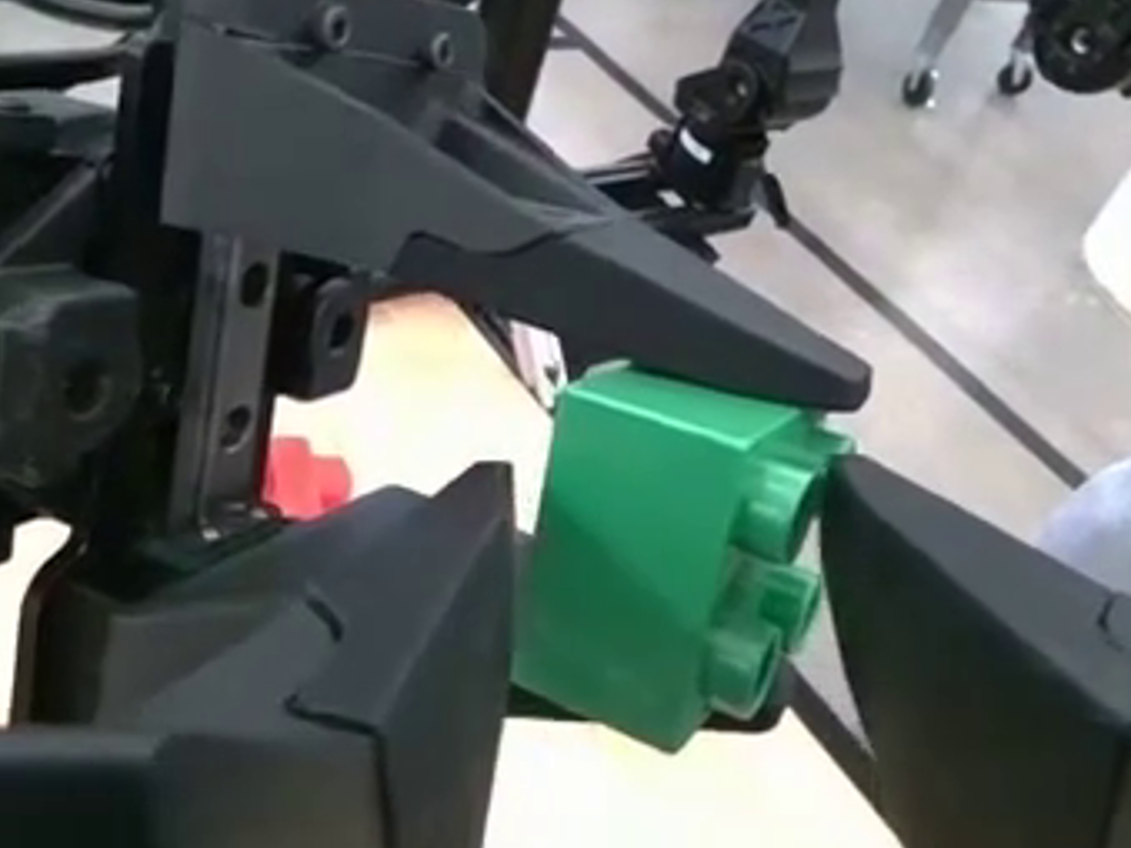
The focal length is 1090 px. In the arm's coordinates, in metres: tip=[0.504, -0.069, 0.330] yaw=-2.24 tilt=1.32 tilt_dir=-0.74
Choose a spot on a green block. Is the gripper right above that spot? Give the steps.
Green block: pixel (672, 542)
Going straight down, the gripper lands at: (662, 494)
Gap right in the image ≈ 0.000 m
Gap up in the image ≈ -0.008 m
Image right, in the arm's axes = (cos(yaw), sin(yaw)) = (cos(-2.24), sin(-2.24)) = (-0.620, -0.784)
Image up, in the arm's axes = (-sin(yaw), cos(yaw)) = (0.784, -0.620)
Move = gap right * image right + gap up * image up = 0.000 * (-0.620, -0.784) + (-0.008) * (0.784, -0.620) = (-0.006, 0.005) m
Goal = tip + move = (0.504, -0.069) + (-0.006, 0.005) = (0.498, -0.064) m
Distance to move = sqrt((-0.006)^2 + 0.005^2) = 0.008 m
Lined up (within 0.02 m)? 0.008 < 0.02, so yes
